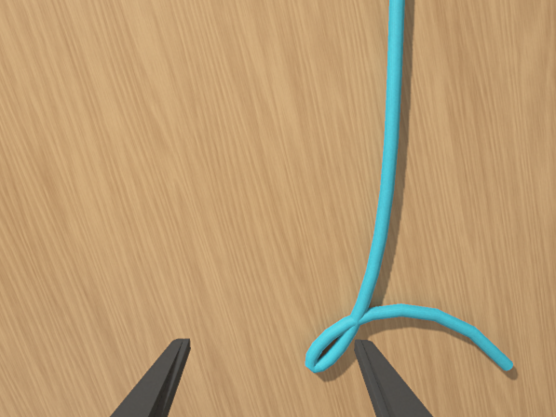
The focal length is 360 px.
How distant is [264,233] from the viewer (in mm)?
184

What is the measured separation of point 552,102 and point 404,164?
7.2cm

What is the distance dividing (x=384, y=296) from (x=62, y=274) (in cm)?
16.9

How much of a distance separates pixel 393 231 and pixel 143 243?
0.418ft

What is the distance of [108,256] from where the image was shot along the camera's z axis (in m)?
0.187

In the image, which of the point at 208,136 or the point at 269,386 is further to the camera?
the point at 269,386

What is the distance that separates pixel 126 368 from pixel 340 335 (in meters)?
0.119

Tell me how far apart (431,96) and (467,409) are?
0.169 metres

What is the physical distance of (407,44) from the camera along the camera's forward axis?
0.167 meters

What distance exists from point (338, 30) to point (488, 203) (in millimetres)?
110

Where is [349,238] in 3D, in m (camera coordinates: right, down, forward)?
(0.036, 0.015, 0.184)

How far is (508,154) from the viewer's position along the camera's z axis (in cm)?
17.6

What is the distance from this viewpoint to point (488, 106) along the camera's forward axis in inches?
6.76

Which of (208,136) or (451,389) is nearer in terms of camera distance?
(208,136)

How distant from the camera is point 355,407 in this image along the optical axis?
202 millimetres

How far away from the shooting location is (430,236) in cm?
18.4

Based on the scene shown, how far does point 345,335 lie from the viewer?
18.7 centimetres

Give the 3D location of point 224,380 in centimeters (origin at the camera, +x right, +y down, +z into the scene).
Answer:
(-3.0, 9.5, 20.0)

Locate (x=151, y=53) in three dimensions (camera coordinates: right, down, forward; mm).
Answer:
(-59, -72, 168)

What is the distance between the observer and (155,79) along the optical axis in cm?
17.0
